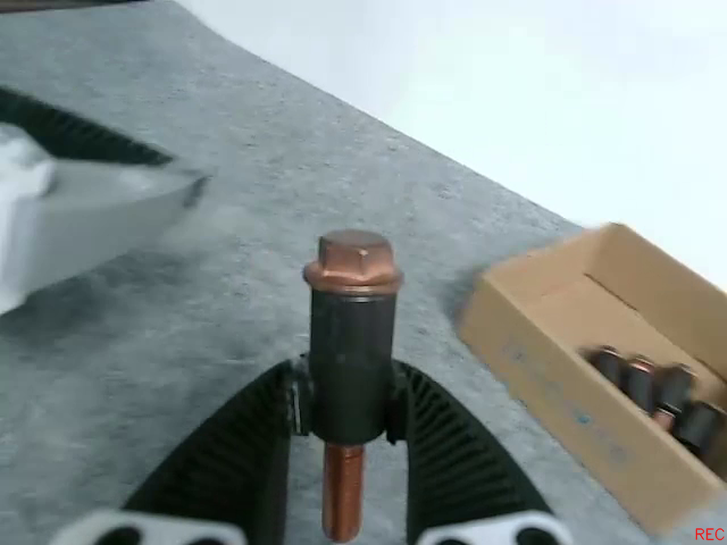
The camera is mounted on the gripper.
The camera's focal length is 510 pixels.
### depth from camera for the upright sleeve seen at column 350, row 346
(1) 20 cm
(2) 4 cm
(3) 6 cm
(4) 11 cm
4

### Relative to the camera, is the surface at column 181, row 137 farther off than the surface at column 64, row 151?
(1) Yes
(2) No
1

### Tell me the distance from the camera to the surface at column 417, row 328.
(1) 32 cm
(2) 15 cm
1

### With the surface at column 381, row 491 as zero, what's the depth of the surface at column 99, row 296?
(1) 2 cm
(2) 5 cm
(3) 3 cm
2

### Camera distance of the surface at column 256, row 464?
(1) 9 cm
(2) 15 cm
1

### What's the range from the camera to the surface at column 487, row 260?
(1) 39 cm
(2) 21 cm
1

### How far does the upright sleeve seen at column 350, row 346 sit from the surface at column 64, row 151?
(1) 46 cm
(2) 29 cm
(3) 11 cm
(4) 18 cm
3

